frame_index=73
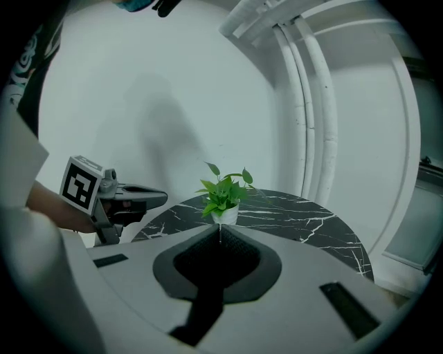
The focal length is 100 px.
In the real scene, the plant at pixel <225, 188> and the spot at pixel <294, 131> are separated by 63.6 centimetres, point to point.
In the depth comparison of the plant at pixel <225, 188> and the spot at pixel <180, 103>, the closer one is the plant at pixel <225, 188>.
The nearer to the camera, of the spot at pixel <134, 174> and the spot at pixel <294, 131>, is the spot at pixel <134, 174>.
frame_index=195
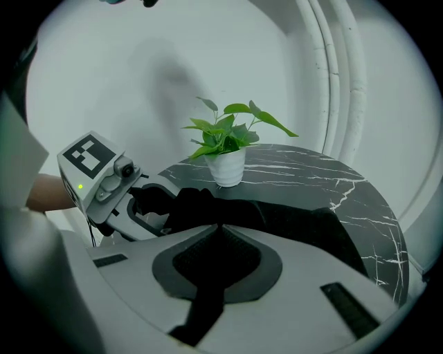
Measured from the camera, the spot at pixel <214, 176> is 26.2 centimetres away.
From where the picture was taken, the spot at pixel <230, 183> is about 25.9 centimetres away.
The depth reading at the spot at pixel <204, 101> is 21.3 centimetres.
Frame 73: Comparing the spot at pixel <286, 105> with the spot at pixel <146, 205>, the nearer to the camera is the spot at pixel <146, 205>.
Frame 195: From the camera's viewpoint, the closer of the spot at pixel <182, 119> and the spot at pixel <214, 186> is the spot at pixel <214, 186>.
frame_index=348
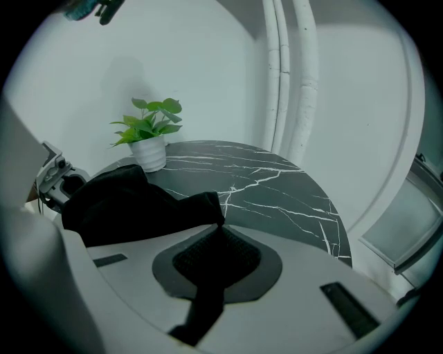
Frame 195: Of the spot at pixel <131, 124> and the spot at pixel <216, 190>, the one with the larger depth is the spot at pixel <131, 124>.
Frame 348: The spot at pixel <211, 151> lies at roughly 41.3 centimetres from the camera.
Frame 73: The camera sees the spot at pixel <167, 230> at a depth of 34.5 centimetres.
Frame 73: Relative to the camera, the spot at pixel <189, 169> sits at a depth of 57.6 centimetres.
